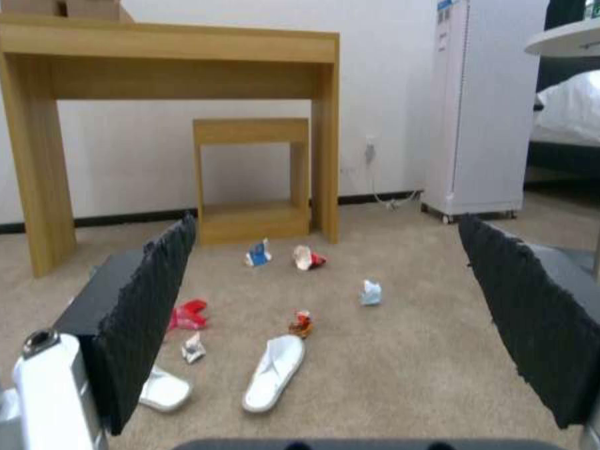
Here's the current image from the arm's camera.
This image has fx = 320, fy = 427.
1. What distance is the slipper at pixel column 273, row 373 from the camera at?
81.7 cm.
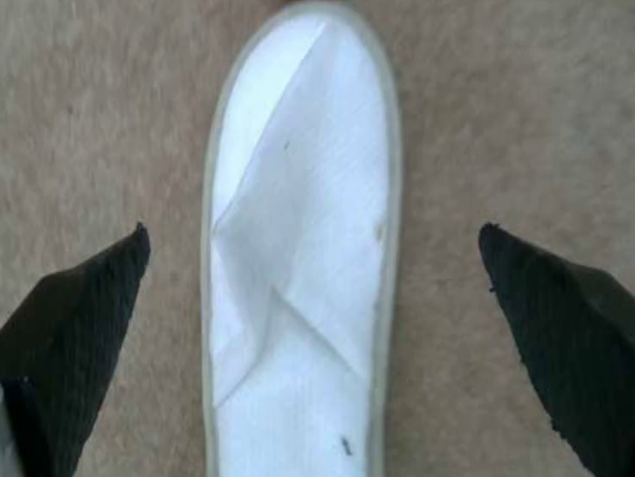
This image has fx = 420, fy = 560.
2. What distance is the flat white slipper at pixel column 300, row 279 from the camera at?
19.0 cm.
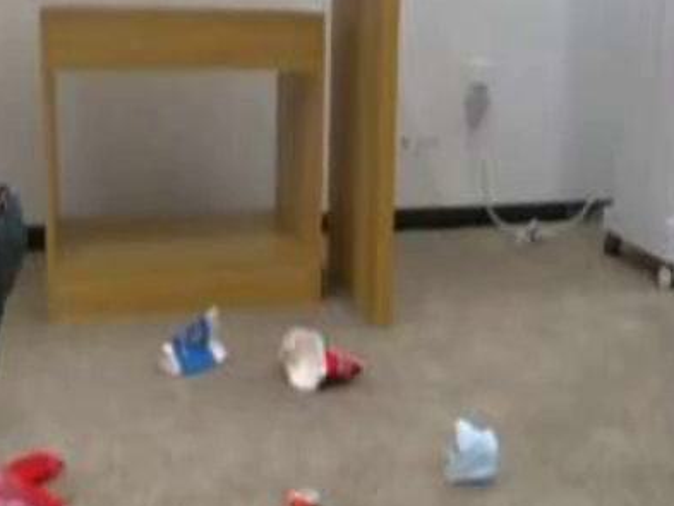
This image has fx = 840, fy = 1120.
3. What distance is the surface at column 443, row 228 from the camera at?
240.9 cm.
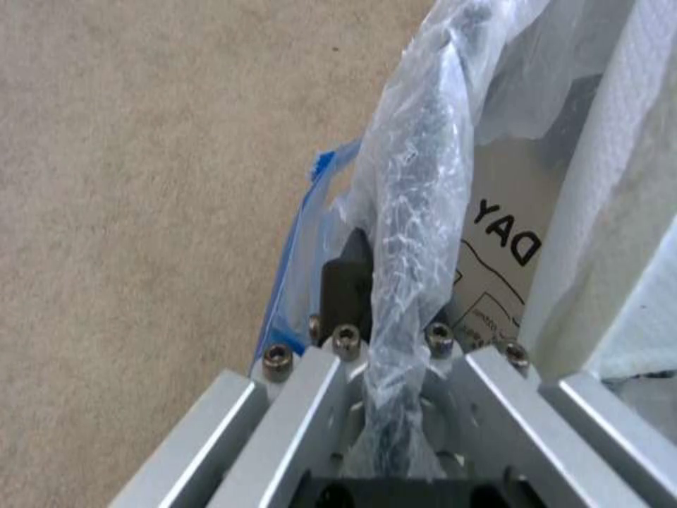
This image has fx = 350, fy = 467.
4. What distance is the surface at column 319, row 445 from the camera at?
8.1 cm.
